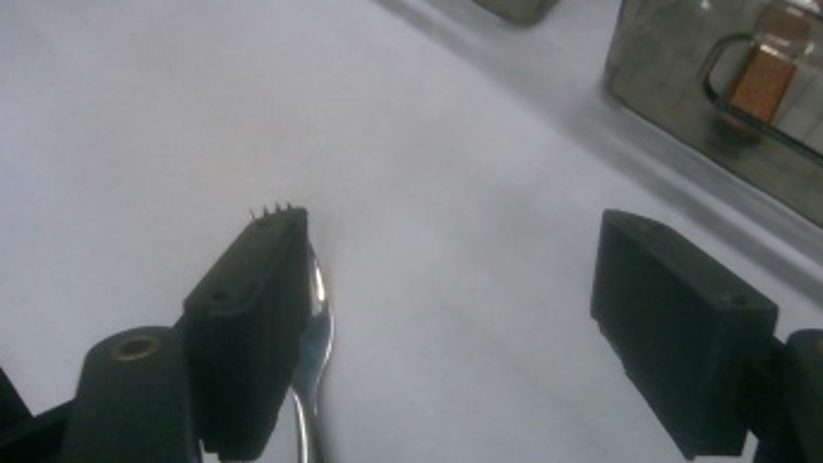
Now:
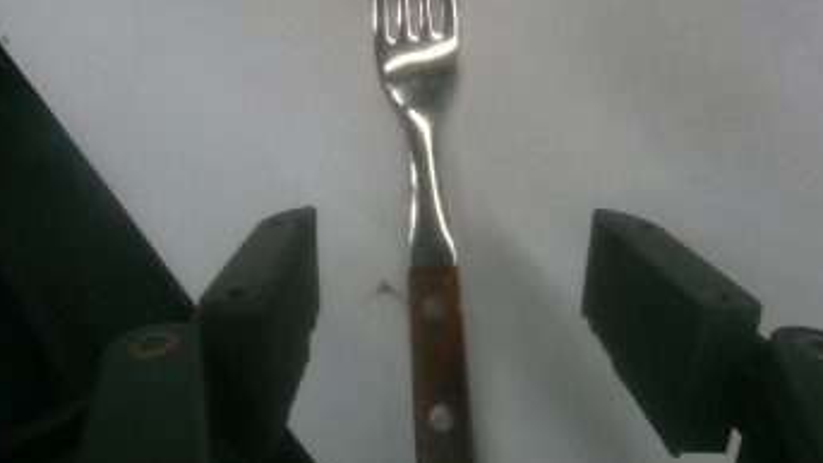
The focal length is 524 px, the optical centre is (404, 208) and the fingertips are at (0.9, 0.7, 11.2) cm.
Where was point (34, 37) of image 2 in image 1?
[12, 334]
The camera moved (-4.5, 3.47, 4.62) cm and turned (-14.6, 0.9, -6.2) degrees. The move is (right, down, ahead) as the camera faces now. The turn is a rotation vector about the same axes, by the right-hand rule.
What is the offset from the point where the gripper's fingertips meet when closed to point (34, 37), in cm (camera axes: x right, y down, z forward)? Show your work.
Same point in image 1: (12, 334)
Lens distortion: small
With the camera's turn undone = (12, 334) rotated by (14.6, -0.9, 6.2) degrees = (2, 156)
Parallax in y = 156 - 37 = 119 px
Pixels from centre = 156 - 208 = -52 px
Depth = (focal length × move down - pixels from centre × move ahead) / parallax = (524 × 3.47 - (-52) × 4.62) / 119 = (1818.28 - (-240.24)) / 119 = 2058.52 / 119 = 17.3 cm
Right of the camera ≈ -12.4 cm
Down from the camera ≈ -5.7 cm
Offset = (right, down, depth) - fingertips = (-12.4, -5.7, 17.3) - (0.9, 0.7, 11.2) = (-13.3, -6.4, 6.1) cm
Would the fingertips close on that exact spot? no
